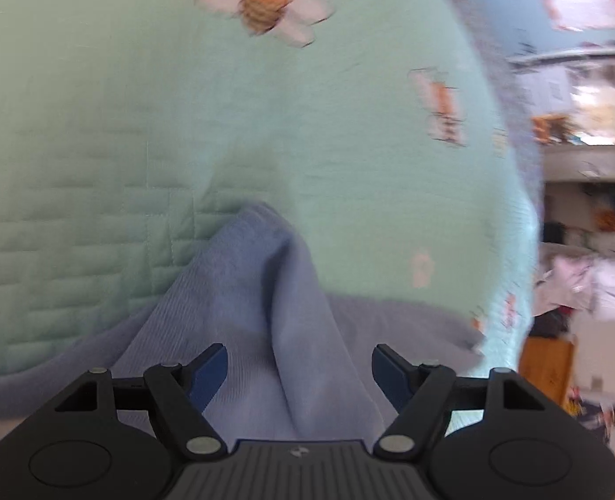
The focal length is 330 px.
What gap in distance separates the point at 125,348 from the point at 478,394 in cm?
14.9

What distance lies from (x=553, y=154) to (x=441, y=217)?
112.95 inches

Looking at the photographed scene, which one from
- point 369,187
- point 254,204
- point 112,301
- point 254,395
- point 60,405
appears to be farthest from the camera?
point 369,187

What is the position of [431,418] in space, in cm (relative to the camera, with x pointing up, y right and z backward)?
(-3.8, 2.9, -6.4)

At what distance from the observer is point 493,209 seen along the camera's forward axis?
0.590 metres

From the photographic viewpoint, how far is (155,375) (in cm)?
8.4

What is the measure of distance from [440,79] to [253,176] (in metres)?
0.406

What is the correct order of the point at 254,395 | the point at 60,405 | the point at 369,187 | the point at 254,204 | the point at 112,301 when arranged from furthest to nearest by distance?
the point at 369,187 > the point at 254,204 > the point at 254,395 > the point at 112,301 > the point at 60,405

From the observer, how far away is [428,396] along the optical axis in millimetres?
74

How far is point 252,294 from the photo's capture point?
17.9 centimetres

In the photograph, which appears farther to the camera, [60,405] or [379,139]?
[379,139]

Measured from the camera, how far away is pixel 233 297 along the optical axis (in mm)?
170

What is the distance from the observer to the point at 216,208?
0.617 feet

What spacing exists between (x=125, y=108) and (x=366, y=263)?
222 millimetres

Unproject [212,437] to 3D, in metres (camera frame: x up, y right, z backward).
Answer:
(-0.040, -0.020, -0.059)

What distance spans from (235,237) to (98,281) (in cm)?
8.0

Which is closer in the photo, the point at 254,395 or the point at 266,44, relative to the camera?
the point at 254,395

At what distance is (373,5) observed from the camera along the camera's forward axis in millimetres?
323

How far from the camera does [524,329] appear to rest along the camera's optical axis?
0.834 m

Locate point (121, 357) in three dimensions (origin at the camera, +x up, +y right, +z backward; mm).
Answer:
(-49, -88, -130)

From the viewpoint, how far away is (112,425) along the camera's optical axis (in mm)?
57

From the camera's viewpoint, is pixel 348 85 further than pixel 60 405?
Yes

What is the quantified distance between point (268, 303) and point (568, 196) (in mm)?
2990
